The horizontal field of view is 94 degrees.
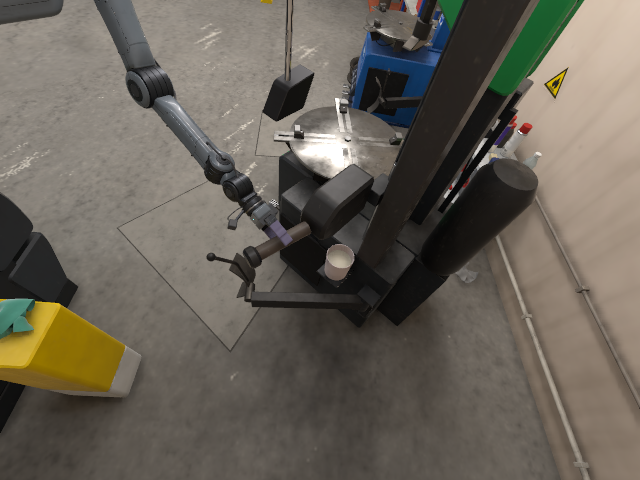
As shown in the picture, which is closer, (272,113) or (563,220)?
(272,113)

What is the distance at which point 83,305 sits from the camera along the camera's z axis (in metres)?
1.66

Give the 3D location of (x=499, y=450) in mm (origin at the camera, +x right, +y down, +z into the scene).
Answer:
(916, 1074, 1516)

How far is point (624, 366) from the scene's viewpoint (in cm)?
125.2

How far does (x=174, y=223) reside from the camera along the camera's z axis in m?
2.03

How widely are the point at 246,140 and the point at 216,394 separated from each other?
197.9 centimetres

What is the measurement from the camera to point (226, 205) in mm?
2166

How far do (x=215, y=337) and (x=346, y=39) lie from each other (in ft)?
13.29

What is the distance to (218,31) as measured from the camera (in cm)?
363.1

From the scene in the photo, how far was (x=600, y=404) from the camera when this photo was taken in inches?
52.41

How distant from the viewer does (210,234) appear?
2013 millimetres

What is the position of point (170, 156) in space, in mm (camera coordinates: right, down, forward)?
(-1193, -666, 2372)

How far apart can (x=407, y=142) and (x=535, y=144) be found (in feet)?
5.10

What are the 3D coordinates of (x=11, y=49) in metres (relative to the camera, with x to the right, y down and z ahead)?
(-3.014, -1.861, 2.904)

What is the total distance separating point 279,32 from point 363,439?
14.452ft

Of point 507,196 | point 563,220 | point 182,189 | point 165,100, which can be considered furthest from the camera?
point 182,189

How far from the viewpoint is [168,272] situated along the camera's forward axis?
1.82m

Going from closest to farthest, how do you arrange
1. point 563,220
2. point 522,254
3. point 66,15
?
point 563,220 < point 522,254 < point 66,15

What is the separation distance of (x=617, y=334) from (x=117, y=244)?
2.67 meters

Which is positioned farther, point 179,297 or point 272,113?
point 179,297

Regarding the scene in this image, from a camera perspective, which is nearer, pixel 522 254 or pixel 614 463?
pixel 614 463

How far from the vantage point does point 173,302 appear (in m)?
1.73

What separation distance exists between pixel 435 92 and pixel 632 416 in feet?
5.08
